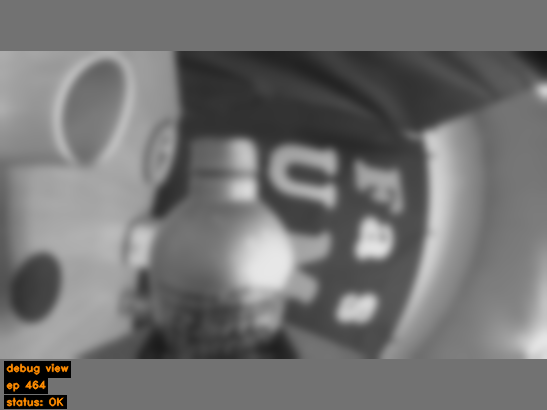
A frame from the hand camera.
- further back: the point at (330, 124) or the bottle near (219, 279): The point at (330, 124)
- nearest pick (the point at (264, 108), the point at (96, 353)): The point at (96, 353)
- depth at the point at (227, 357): 101 mm
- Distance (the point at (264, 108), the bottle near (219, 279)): 797 mm
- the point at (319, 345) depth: 109 mm
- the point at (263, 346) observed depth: 112 mm
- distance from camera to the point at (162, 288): 95 mm
